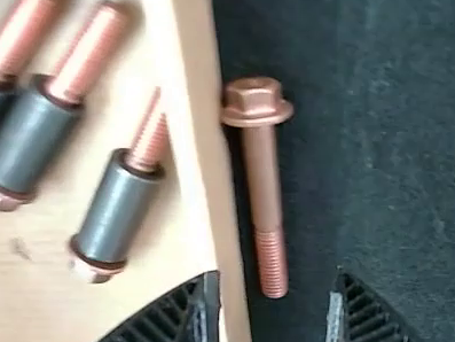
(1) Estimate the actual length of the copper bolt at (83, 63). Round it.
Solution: Approximately 3 cm
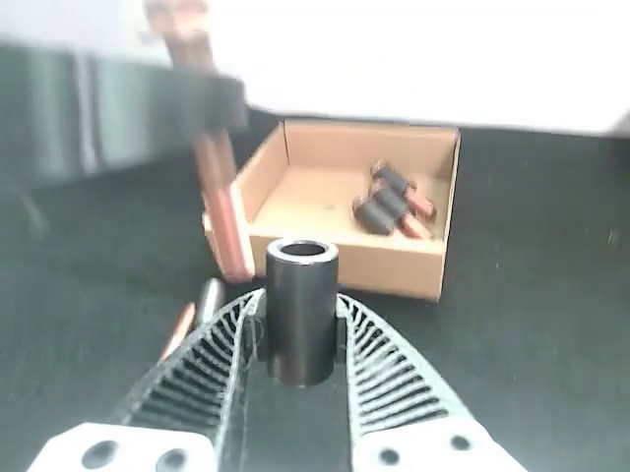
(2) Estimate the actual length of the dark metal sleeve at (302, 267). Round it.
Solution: Approximately 4 cm
